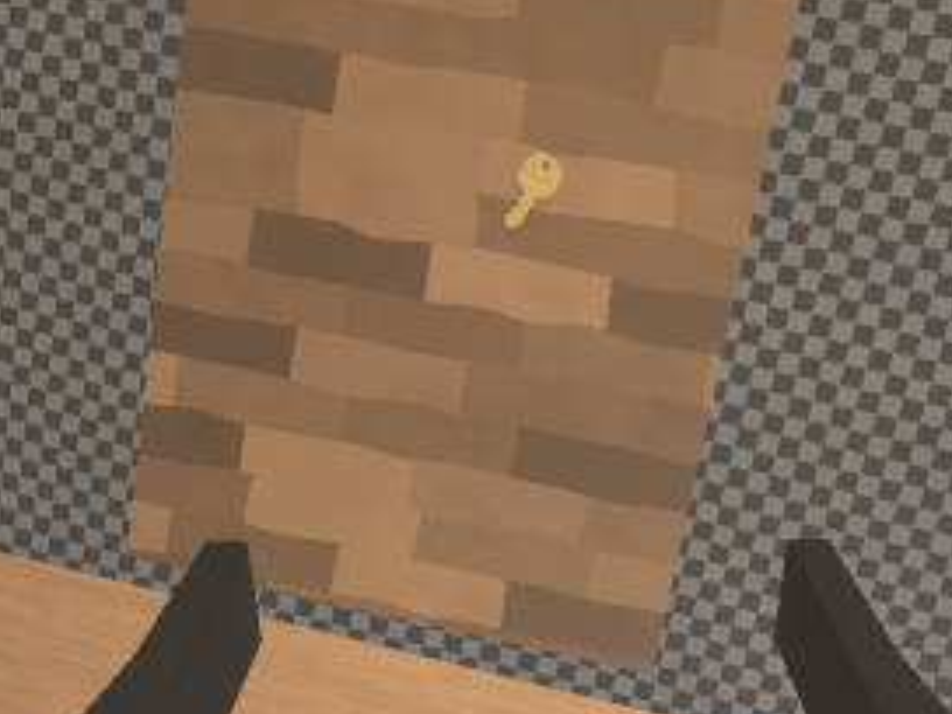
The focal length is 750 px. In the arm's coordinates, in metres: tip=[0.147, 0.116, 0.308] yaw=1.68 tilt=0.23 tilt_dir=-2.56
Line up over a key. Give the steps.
Key: at (533, 183)
Where the gripper would land: (582, 302)
Error right in the image ≈ -0.023 m
Error up in the image ≈ 0.055 m
Image right, in the arm's axes = (cos(yaw), sin(yaw)) = (cos(1.68), sin(1.68)) = (-0.109, 0.994)
Image up, in the arm's axes = (-sin(yaw), cos(yaw)) = (-0.994, -0.109)
Move = error right × image right + error up × image up = -0.023 × (-0.109, 0.994) + 0.055 × (-0.994, -0.109) = (-0.052, -0.029) m
Target = tip + move = (0.147, 0.116) + (-0.052, -0.029) = (0.095, 0.087) m
Distance to move = √((-0.052)² + (-0.029)²) = 0.060 m
Lined up to begin with (within 0.02 m)? 0.060 ≥ 0.02, so no
